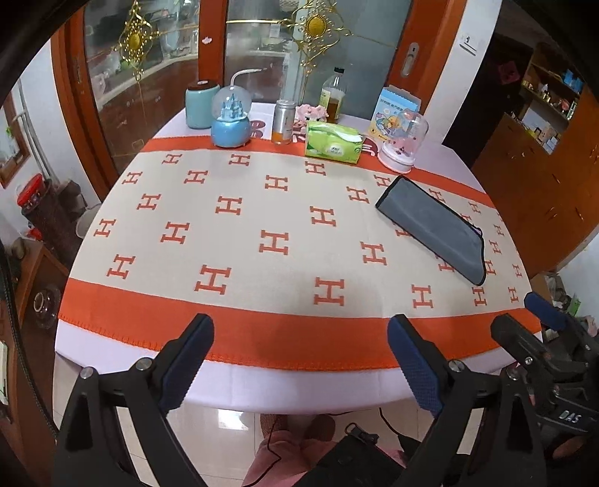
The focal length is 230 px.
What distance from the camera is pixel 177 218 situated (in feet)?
1.229

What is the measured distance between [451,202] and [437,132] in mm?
481

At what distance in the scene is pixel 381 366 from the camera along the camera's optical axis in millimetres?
288

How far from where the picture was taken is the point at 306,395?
0.258 m

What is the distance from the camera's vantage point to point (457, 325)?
0.339 metres

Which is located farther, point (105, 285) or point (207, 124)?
point (207, 124)

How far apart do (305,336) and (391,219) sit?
0.298m

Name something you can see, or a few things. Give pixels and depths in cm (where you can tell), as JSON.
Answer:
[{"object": "green tissue pack", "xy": [333, 142], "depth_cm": 49.3}, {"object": "grey towel", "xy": [434, 226], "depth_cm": 45.2}, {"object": "glass dome", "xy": [401, 144]}, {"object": "box", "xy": [393, 109], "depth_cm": 56.9}, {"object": "blue snow globe", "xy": [230, 122], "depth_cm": 46.0}, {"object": "bottle", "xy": [331, 99], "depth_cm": 58.5}]

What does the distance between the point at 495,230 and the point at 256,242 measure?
0.714 meters

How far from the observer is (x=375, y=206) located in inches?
18.37

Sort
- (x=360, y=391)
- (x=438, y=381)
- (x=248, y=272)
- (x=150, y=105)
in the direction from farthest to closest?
(x=150, y=105)
(x=248, y=272)
(x=360, y=391)
(x=438, y=381)

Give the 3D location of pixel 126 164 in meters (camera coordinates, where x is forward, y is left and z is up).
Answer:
(0.949, 0.956, 0.497)

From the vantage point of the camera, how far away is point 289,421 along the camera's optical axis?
31.41 inches

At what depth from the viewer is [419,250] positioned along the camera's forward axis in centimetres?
42.1

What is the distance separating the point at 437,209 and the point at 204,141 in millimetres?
622

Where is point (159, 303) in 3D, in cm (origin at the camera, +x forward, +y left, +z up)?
(28.9, 20.3, -7.2)

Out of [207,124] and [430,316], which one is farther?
[207,124]

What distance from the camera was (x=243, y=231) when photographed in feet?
1.249
